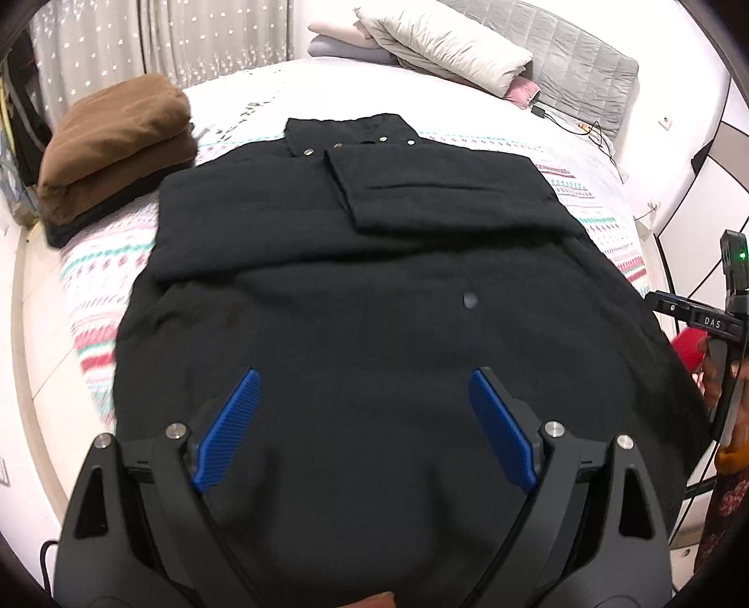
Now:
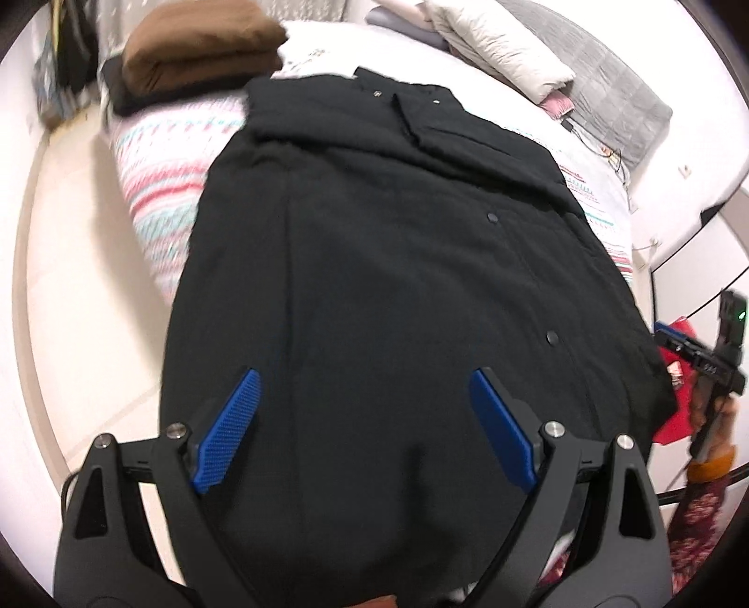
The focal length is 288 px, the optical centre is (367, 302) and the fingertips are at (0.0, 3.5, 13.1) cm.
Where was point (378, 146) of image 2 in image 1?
[302, 246]
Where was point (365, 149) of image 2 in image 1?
[284, 261]
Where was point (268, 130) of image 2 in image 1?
[163, 274]
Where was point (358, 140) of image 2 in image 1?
[275, 246]
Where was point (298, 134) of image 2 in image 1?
[196, 269]
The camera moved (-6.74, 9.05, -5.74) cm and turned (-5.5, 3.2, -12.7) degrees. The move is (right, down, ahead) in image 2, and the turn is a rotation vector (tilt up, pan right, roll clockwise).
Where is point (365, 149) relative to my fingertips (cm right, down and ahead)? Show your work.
In image 1: (284, 261)
Lens distortion: significant, but it mostly cancels in the depth
Without the rotation = (284, 261) rotated by (5.5, -3.2, 12.7) degrees = (279, 212)
Disparity in x = 279 - 365 = -86 px
Pixels from centre = 279 - 367 = -88 px
Depth = (focal length * move right - pixels from centre * move ahead) / disparity = (288 * (-6.74) - (-88) * (-5.74)) / (-86) = (-1941.12 - 505.12) / (-86) = -2446.24 / (-86) = 28.4 cm
Right of the camera ≈ -0.2 cm
Down from the camera ≈ -16.7 cm
Offset = (right, down, depth) - fingertips = (-0.2, -16.7, 28.4) - (0.0, 3.5, 13.1) = (-0.2, -20.2, 15.3) cm
Between the fingers? no
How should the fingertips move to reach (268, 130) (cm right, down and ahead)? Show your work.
In image 1: (163, 274)
Lens distortion: too large to triangulate
Depth by eye ≈ 24.6 cm
Right of the camera ≈ -10.2 cm
Down from the camera ≈ -17.7 cm
Offset = (right, down, depth) - fingertips = (-10.2, -17.7, 24.6) - (0.0, 3.5, 13.1) = (-10.2, -21.2, 11.5) cm
Between the fingers? no
